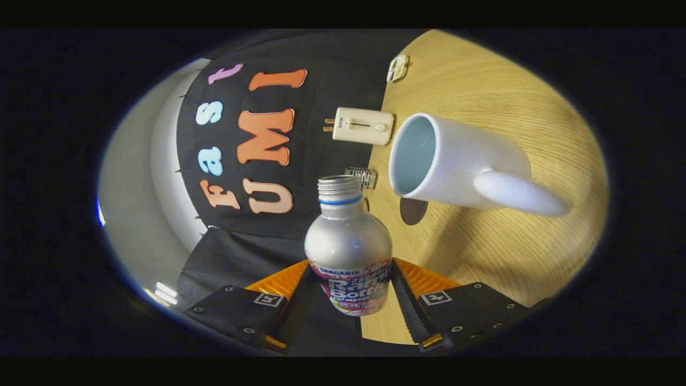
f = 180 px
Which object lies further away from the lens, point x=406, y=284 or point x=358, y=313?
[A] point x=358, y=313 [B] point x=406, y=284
[A]
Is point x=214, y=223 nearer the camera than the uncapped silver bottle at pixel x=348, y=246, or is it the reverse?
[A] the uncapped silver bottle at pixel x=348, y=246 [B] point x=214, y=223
[A]
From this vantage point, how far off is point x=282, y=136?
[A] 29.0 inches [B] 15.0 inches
[A]
